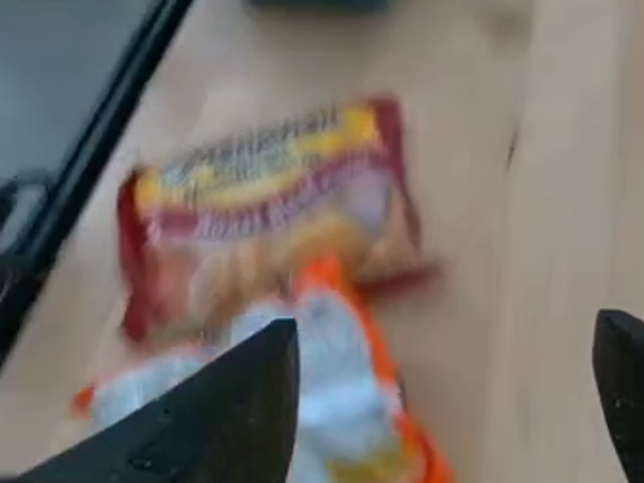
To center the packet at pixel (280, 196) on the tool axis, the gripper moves 5.9 cm left and 2.4 cm down.
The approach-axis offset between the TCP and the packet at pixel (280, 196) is 18.2 cm.
